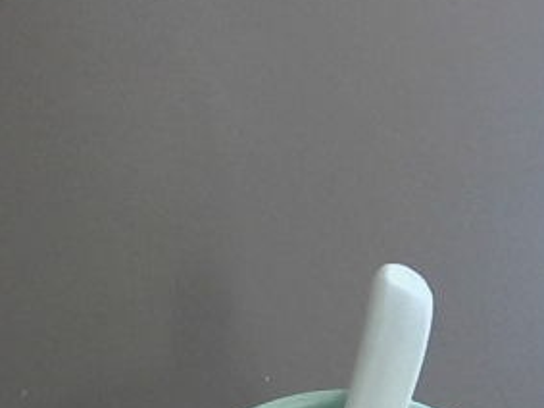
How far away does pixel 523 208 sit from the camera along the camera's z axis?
351mm

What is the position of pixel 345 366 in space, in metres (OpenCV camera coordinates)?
(0.024, 0.054, 0.292)

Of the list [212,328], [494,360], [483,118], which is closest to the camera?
[212,328]

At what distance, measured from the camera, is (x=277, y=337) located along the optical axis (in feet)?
0.945

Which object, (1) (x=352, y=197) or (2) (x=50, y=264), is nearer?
(2) (x=50, y=264)

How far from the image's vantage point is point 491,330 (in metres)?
0.319

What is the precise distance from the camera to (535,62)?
1.289 feet

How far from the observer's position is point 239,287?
29.2 centimetres

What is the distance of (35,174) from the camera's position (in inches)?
11.25

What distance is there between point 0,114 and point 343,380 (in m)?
0.140

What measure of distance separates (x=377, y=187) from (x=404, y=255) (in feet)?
0.091

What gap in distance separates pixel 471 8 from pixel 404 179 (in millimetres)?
102

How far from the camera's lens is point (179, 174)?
304mm

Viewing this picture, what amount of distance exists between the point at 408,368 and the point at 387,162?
0.422 feet

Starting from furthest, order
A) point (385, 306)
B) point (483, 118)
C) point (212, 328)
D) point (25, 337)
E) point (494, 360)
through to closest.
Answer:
point (483, 118), point (494, 360), point (212, 328), point (25, 337), point (385, 306)

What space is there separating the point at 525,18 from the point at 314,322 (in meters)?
0.191

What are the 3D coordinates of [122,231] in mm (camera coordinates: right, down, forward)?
(-48, 9, 287)

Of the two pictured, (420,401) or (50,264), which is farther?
(420,401)

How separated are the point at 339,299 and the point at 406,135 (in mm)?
79

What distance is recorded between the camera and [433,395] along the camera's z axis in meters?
0.298

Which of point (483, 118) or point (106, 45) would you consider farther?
point (483, 118)

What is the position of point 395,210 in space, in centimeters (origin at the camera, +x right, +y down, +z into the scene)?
(4.5, 0.3, 32.9)

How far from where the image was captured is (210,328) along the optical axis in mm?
282
